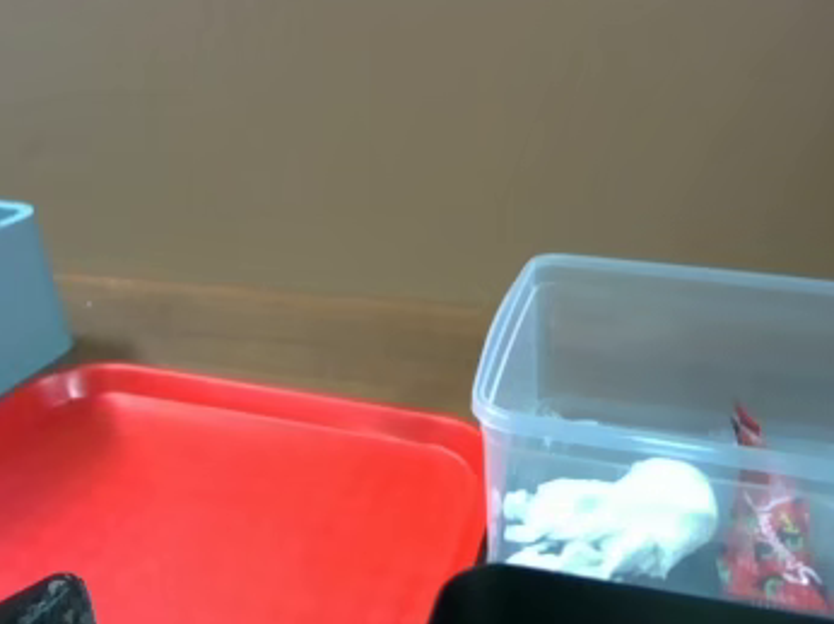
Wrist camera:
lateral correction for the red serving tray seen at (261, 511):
Left
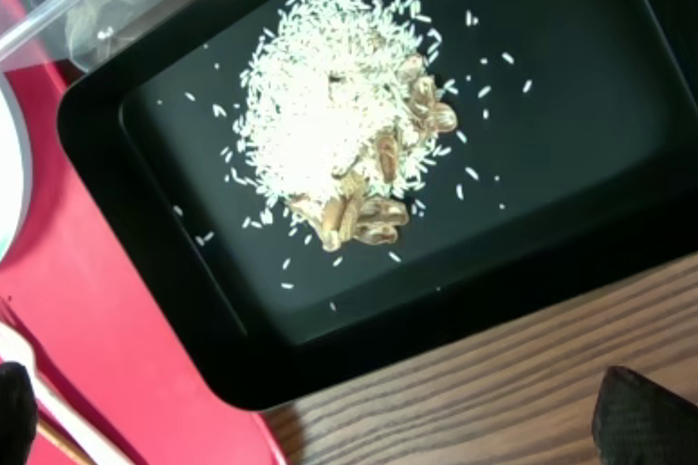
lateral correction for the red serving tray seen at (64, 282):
Left
